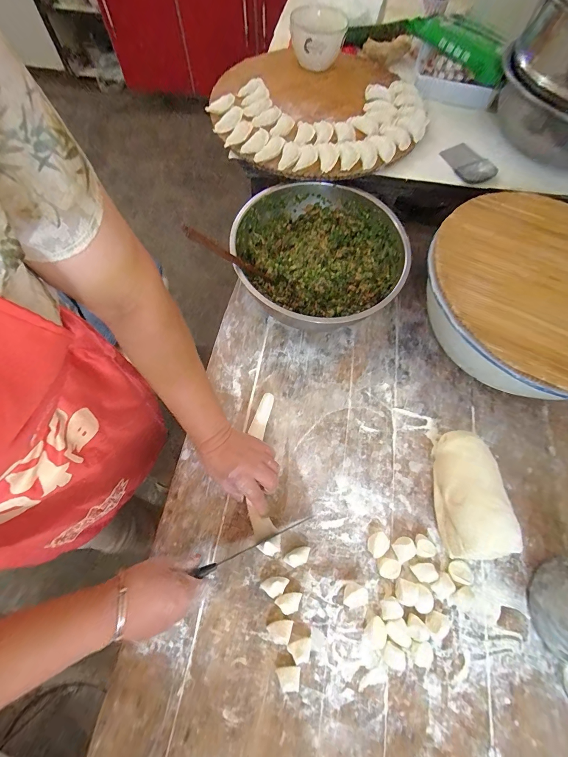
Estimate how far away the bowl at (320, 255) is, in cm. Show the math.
Edge pixels: (229, 249), (411, 249)
Physical size ≈ 34.1 cm
Apparent size = 411 − 229 = 182 px
Focal length ≈ 320 px
Distance from the camera = focal length × physical size / apparent size = 320 × 34.1 / 182 = 60.0 cm
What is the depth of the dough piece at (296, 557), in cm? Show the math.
Edge pixels: (283, 560), (310, 548)
Physical size ≈ 4.3 cm
Apparent size = √((310 − 283)² + (560 − 548)²) = 30 px
Distance from the camera = focal length × physical size / apparent size = 320 × 4.3 / 30 = 45.9 cm
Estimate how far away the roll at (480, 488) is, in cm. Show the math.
Edge pixels: (454, 431), (486, 561)
Physical size ≈ 19.5 cm
Apparent size = √((486 − 454)² + (561 − 431)²) = 134 px
Distance from the camera = focal length × physical size / apparent size = 320 × 19.5 / 134 = 46.6 cm
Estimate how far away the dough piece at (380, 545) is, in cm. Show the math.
Edge pixels: (370, 535), (384, 554)
Physical size ≈ 3.5 cm
Apparent size = √((384 − 370)² + (554 − 535)²) = 24 px
Distance from the camera = focal length × physical size / apparent size = 320 × 3.5 / 24 = 46.7 cm
